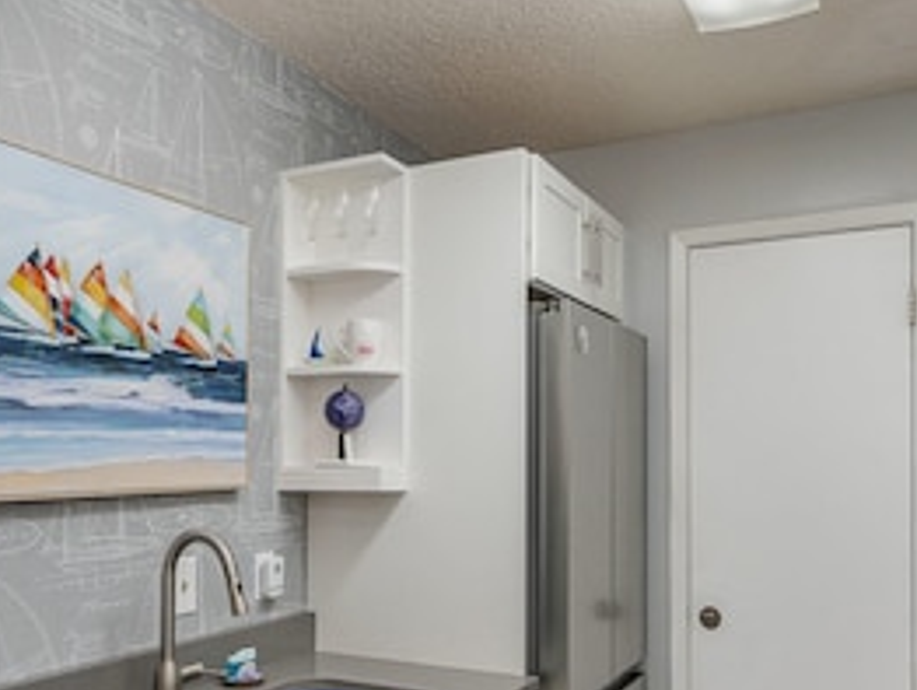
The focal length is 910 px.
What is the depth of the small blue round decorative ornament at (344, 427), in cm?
225.6
